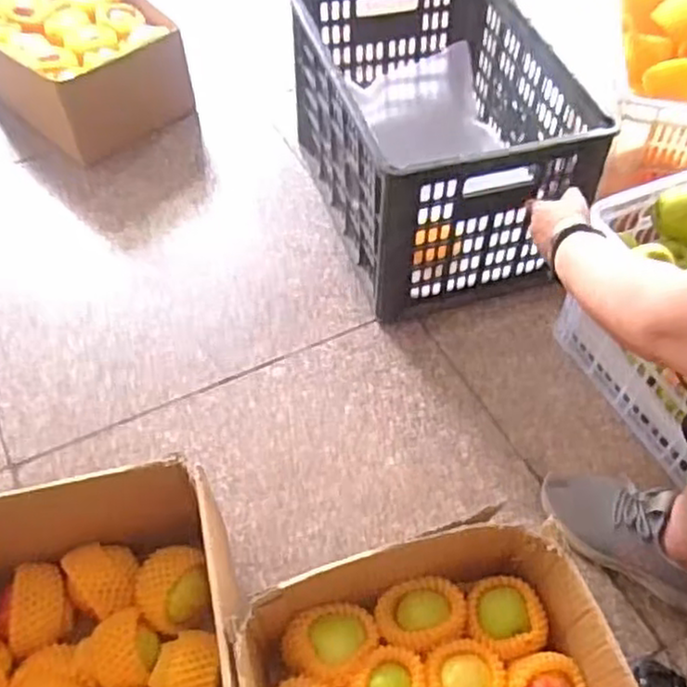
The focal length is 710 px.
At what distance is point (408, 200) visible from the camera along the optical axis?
942mm

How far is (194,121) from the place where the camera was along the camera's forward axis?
4.692 ft

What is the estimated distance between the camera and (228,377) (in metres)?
1.063

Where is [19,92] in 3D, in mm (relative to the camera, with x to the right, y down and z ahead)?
(-561, -435, 1346)

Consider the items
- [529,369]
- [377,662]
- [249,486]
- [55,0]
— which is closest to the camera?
[377,662]

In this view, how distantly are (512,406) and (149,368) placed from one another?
53.1 centimetres

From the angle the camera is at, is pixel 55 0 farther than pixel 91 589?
Yes

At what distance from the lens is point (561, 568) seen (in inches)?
26.36

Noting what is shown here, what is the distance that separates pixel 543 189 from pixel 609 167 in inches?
7.23

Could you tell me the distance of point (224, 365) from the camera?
3.522 ft

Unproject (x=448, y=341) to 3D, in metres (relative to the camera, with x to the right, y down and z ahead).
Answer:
(0.165, -0.002, 1.092)

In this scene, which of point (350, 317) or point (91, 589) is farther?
point (350, 317)

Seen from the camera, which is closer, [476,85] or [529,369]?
[529,369]

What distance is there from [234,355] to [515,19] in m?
0.687

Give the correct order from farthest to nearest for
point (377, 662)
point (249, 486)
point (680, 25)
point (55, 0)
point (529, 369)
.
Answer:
point (55, 0), point (680, 25), point (529, 369), point (249, 486), point (377, 662)

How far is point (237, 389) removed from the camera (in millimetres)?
1047

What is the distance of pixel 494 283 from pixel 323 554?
52.4 centimetres

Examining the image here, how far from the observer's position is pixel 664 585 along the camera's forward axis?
81.8 cm

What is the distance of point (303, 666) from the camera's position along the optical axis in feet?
2.287

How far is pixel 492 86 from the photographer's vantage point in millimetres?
1262

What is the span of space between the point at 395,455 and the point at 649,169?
1.949 feet

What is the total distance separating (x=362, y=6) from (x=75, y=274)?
25.35 inches

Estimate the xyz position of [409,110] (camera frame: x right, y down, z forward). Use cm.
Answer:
(12.8, -43.1, 135.9)
